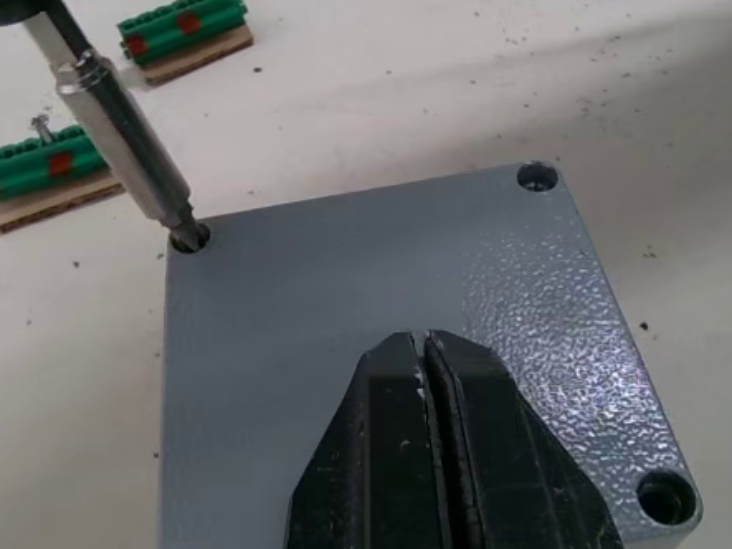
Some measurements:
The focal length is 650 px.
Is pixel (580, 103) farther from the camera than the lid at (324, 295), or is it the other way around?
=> pixel (580, 103)
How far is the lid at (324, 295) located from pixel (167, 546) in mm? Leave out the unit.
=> 46
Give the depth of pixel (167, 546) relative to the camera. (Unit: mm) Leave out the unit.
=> 89
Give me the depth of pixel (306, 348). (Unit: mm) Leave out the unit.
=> 106
